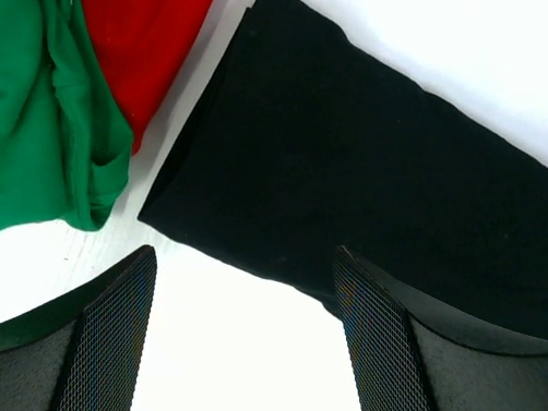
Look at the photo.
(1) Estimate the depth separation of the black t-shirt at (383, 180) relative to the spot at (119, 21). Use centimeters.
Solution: 4.5 centimeters.
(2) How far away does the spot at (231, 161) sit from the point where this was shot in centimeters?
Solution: 19.7 centimeters.
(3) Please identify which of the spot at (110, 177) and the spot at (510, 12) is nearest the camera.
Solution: The spot at (110, 177).
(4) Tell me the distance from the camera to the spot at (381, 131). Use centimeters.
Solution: 23.4 centimeters.
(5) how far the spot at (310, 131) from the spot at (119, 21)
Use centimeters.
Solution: 10.5 centimeters.
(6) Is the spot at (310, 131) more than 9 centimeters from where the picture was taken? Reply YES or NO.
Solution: YES.
